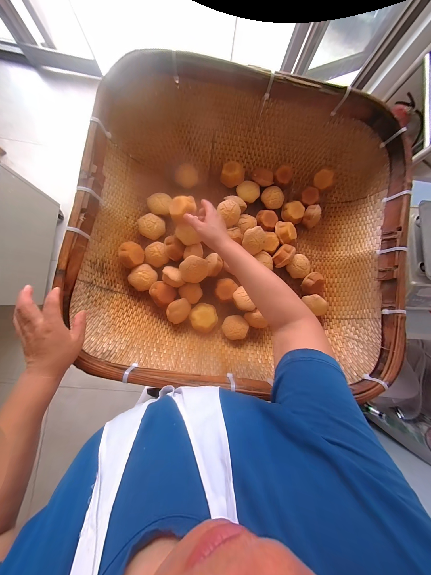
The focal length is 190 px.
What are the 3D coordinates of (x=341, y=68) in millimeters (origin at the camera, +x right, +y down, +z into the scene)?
(699, -1215, 1048)

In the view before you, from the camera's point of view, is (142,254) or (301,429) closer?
(301,429)

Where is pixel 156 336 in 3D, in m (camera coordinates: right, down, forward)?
(-0.160, 0.133, 0.513)

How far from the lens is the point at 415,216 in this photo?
516mm

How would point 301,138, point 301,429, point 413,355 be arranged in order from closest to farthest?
1. point 301,429
2. point 301,138
3. point 413,355

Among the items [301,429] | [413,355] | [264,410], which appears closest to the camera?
[301,429]

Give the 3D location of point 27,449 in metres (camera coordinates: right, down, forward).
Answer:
(-0.264, 0.228, 0.265)

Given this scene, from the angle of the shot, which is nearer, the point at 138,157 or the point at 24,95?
the point at 138,157

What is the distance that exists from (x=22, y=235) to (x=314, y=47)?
5.670ft

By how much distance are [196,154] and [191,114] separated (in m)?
0.091

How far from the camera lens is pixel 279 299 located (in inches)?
12.74

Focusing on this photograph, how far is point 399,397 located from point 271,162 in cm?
115.1

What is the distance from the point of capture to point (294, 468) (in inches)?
6.76

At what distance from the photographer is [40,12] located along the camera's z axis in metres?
1.183

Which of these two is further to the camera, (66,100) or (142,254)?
(66,100)

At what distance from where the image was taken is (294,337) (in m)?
0.293

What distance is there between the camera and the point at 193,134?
21.83 inches

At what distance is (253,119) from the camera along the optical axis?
0.521m

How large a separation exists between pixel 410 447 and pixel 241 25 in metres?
2.265

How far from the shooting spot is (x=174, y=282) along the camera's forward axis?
1.681 ft

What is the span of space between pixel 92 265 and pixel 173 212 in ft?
0.784

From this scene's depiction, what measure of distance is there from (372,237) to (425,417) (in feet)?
2.780

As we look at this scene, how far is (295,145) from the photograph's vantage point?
55.9 centimetres
